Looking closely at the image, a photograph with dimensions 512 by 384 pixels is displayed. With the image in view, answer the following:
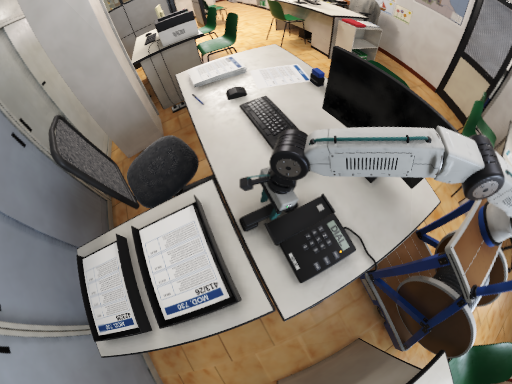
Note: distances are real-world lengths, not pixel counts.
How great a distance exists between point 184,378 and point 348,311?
1.210 m

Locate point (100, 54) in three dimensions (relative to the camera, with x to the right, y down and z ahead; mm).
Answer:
(-1087, -961, 836)

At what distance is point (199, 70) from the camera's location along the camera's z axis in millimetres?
991

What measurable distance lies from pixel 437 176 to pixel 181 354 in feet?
5.153

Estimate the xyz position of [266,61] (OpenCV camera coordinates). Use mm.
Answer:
(64, -801, 1034)

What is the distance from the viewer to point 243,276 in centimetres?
53.0

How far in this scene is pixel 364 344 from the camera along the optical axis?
799 mm

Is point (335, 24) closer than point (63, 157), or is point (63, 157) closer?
point (63, 157)

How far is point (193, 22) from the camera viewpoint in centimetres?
133.8

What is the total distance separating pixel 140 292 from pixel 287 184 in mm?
575

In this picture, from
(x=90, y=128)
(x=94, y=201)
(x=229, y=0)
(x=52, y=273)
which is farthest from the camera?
(x=229, y=0)

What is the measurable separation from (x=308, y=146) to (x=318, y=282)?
15.17 inches

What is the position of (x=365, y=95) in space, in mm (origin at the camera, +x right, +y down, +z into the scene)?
(331, -292, 486)

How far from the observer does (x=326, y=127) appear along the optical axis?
2.459 ft

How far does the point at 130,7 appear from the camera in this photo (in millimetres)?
1767

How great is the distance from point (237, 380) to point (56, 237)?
56.44 inches

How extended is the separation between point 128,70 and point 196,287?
167.9cm

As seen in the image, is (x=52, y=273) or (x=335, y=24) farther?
(x=335, y=24)

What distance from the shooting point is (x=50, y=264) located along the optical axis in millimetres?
615

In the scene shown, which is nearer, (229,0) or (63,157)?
(63,157)

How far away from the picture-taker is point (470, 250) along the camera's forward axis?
14.13 inches

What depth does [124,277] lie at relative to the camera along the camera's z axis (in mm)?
483

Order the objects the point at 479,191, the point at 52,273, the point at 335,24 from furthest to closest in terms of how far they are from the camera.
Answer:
1. the point at 335,24
2. the point at 52,273
3. the point at 479,191
